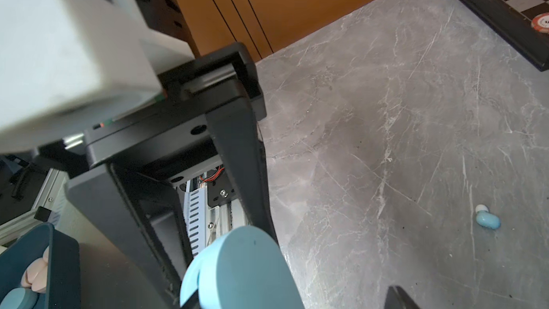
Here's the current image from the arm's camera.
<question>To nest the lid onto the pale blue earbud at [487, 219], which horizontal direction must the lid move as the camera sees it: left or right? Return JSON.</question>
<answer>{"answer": "right"}</answer>
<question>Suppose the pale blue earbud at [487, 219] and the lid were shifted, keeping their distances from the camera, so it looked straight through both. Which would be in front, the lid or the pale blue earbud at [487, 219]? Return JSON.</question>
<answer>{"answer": "the lid"}</answer>
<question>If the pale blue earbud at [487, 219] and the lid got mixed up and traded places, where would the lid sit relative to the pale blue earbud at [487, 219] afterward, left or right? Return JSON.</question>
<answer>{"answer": "right"}</answer>
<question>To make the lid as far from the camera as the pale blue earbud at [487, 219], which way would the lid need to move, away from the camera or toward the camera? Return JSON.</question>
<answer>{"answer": "away from the camera"}</answer>
